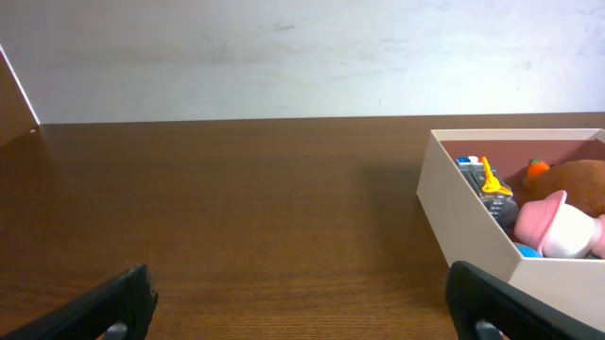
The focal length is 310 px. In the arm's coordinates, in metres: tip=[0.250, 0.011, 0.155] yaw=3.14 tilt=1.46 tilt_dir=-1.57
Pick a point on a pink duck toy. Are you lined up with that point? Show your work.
Pink duck toy: at (555, 228)
Going straight down, the gripper lands: below the image
Offset right in the image ≈ 0.202 m
Offset up in the image ≈ 0.119 m
Image right, in the arm's axes = (cos(yaw), sin(yaw)) = (cos(3.14), sin(3.14)) = (-1.000, 0.002)
Image up, in the arm's axes = (-sin(yaw), cos(yaw)) = (-0.002, -1.000)
Move = offset right × image right + offset up × image up = 0.202 × (-1.000, 0.002) + 0.119 × (-0.002, -1.000) = (-0.202, -0.119) m
New position = tip + move = (0.250, 0.011) + (-0.202, -0.119) = (0.048, -0.108) m
Length of the move = √((-0.202)² + (-0.119)²) = 0.234 m
Lined up (within 0.02 m)? 0.234 ≥ 0.02, so no
